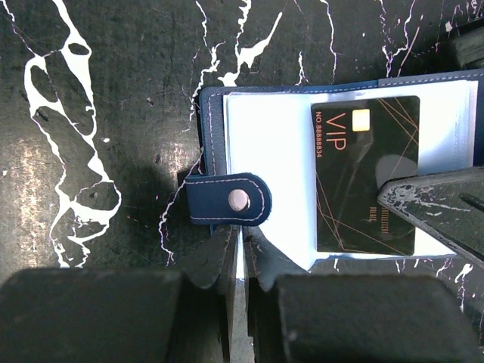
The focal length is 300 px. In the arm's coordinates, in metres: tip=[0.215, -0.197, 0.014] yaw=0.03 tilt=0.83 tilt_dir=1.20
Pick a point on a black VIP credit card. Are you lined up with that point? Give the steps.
Black VIP credit card: pixel (367, 138)
Going straight down, the gripper lands at: (233, 219)
Error right in the picture ~ 0.063 m
Error up in the picture ~ 0.043 m
Picture right, in the arm's axes = (cos(yaw), sin(yaw)) = (cos(0.03), sin(0.03)) = (1.000, 0.030)
Picture up, in the arm's axes = (-sin(yaw), cos(yaw)) = (-0.030, 1.000)
Move = error right * picture right + error up * picture up = 0.063 * (1.000, 0.030) + 0.043 * (-0.030, 1.000) = (0.062, 0.045) m
New position = tip + move = (0.215, -0.197) + (0.062, 0.045) = (0.277, -0.152) m
Distance to move = sqrt(0.062**2 + 0.045**2) = 0.077 m
Lined up (within 0.02 m)? 0.077 >= 0.02, so no
